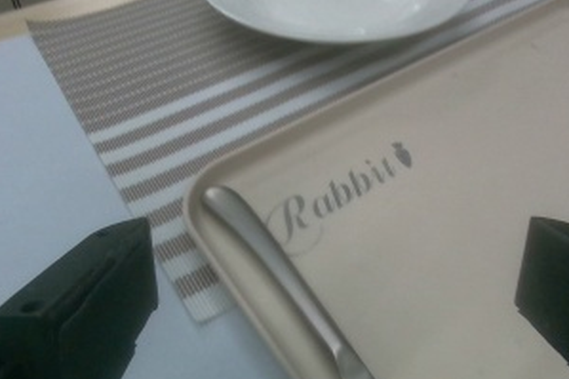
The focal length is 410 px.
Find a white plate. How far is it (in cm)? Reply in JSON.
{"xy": [324, 12], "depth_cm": 33.0}
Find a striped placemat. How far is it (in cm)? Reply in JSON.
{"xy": [181, 84], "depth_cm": 28.3}
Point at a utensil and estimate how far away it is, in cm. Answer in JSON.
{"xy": [219, 202], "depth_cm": 21.5}
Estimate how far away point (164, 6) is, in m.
0.350
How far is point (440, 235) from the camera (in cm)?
20.6
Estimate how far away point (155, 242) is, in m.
0.206
